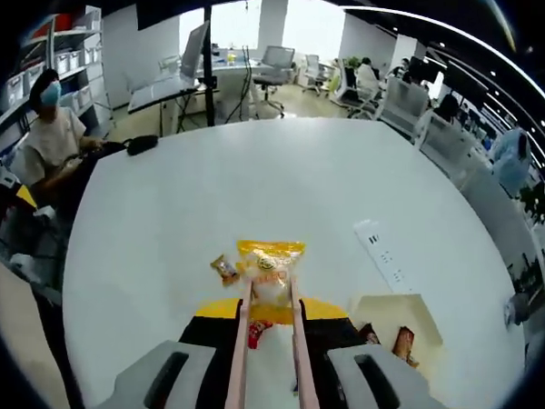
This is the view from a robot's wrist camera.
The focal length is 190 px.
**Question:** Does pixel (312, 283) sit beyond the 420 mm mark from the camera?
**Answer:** no

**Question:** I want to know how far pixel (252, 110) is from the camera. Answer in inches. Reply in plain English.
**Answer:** Measured from the camera, pixel (252, 110) is 88.7 in away.

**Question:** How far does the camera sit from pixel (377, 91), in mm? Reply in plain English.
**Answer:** Relative to the camera, pixel (377, 91) sits at a depth of 2291 mm.

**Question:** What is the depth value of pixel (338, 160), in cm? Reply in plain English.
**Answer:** Pixel (338, 160) lies at roughly 46.8 cm from the camera.

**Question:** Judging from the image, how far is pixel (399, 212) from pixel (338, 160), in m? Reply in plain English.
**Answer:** The segment joining pixel (399, 212) and pixel (338, 160) has a length of 0.202 m.

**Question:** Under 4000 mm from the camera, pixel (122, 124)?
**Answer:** yes

